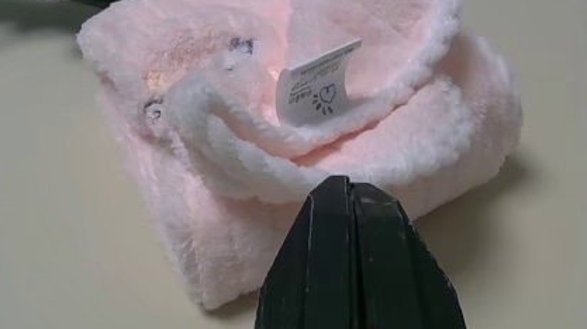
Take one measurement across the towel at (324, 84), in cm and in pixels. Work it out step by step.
Physical size ~ 13.8 cm
Edges: (131, 171), (458, 24)
Size in the image = sqrt((458 - 131)**2 + (171 - 24)**2) = 359 px
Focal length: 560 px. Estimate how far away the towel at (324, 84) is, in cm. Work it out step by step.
Depth = focal length * physical size / size in the image = 560 * 13.8 / 359 = 21.5 cm
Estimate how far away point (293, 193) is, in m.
0.160
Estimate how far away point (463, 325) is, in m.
0.081
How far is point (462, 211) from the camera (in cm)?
20.9
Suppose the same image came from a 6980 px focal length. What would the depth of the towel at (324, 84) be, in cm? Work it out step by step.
Depth = focal length * physical size / size in the image = 6980 * 13.8 / 359 = 268.3 cm
